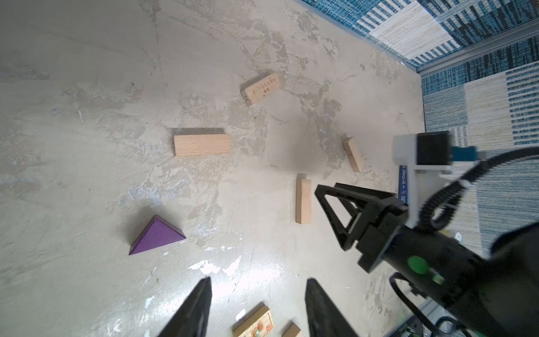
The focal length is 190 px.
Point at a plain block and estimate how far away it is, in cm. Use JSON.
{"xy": [189, 144], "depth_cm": 24.8}
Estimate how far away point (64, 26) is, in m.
0.205
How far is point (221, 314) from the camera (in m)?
0.268
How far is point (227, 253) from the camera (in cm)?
27.9
